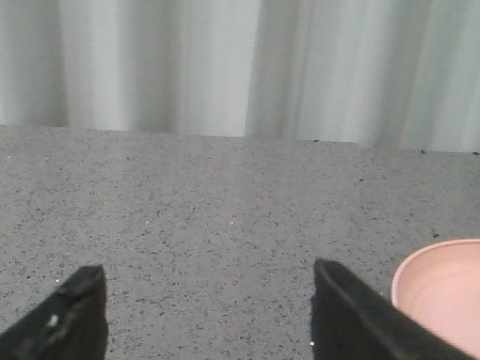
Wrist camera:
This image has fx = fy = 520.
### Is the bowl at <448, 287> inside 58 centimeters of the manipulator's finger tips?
Yes.

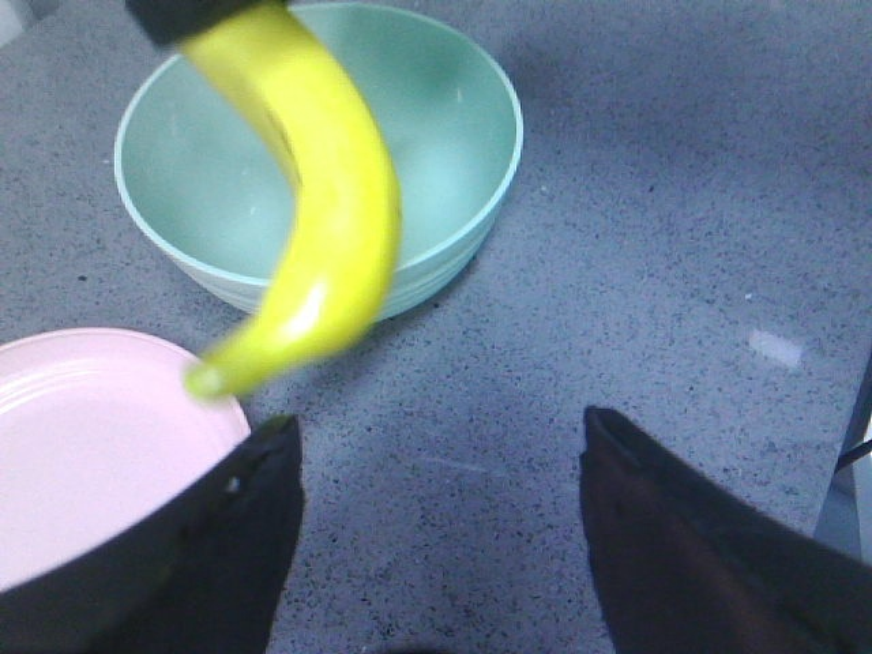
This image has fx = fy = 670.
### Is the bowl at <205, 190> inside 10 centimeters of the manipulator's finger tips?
No.

